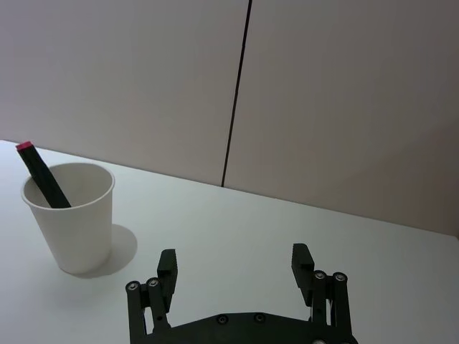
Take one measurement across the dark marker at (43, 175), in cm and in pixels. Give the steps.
True span ≈ 1.8 cm
Endpoints: (35, 181), (50, 172)
Span in pixels = √((50 − 35)² + (181 − 172)²) = 17 px
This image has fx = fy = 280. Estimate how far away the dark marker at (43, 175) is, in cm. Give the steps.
Distance from the camera = focal length × true span ÷ span in pixels = 280 × 1.8 ÷ 17 = 29.6 cm
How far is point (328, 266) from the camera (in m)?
0.410
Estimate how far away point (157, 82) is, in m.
0.449
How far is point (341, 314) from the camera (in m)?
0.126
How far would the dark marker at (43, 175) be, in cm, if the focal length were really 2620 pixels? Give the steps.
Distance from the camera = focal length × true span ÷ span in pixels = 2620 × 1.8 ÷ 17 = 277.4 cm
